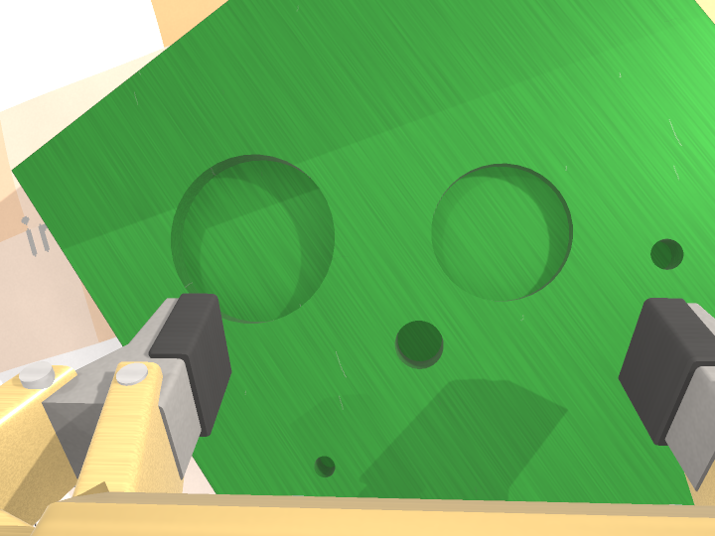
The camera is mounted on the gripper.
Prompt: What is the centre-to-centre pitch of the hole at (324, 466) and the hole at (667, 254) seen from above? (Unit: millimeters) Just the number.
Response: 96

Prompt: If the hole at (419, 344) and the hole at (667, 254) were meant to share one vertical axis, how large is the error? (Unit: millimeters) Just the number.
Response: 61

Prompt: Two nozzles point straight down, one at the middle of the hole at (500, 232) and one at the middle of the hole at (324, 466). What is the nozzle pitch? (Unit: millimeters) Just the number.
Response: 72

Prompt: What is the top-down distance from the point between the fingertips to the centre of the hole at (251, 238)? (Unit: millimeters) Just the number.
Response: 49

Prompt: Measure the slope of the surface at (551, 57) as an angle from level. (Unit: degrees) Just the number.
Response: 0

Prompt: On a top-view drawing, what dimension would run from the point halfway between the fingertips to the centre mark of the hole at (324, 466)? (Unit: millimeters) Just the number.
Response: 42

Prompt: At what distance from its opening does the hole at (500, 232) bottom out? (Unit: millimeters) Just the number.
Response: 3

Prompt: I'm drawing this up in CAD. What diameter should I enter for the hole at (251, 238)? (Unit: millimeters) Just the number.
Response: 43

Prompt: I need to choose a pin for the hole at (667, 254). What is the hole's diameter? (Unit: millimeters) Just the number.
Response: 7

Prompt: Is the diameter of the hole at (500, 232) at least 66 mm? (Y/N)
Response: N

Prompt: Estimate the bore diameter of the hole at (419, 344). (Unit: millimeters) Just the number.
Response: 12

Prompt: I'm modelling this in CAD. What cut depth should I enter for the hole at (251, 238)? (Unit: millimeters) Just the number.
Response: 6

